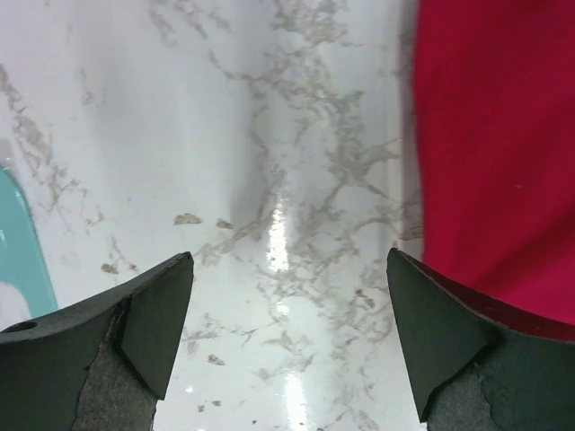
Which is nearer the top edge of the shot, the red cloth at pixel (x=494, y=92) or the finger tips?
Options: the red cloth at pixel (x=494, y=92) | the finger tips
the red cloth at pixel (x=494, y=92)
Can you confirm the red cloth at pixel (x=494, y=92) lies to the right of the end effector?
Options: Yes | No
Yes
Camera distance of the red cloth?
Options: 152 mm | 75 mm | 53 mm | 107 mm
152 mm
